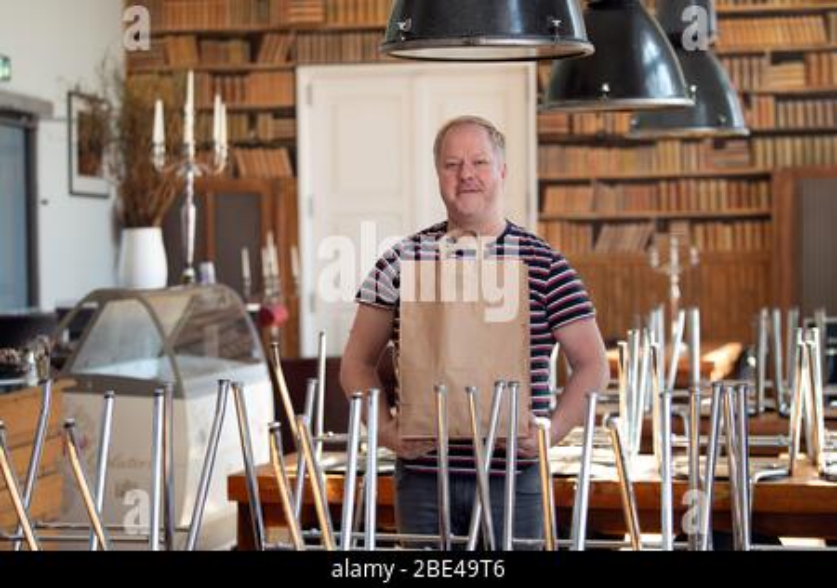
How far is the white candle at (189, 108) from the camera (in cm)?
660.5
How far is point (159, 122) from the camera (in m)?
6.715
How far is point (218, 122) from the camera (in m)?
6.758
